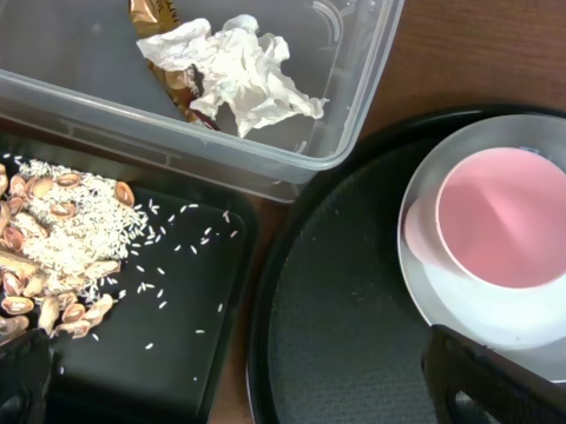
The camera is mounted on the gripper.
Operator: The black rectangular tray located at x=126, y=383 sits toward which compass direction, west or east, if this photo was taken with the camera level and looking north?
Robot: West
Operator: Reading the camera's view from left to right, is the gripper reached before the gold-brown wrapper?
Robot: No
Operator: If the photo were cut along a vertical line running between the cup and the gold-brown wrapper, which piece would hold the gold-brown wrapper, the right or left one?
Robot: Left
Operator: If the camera turned away from the cup by mistake, from which edge of the view would the cup leave, left or right?
Robot: Right
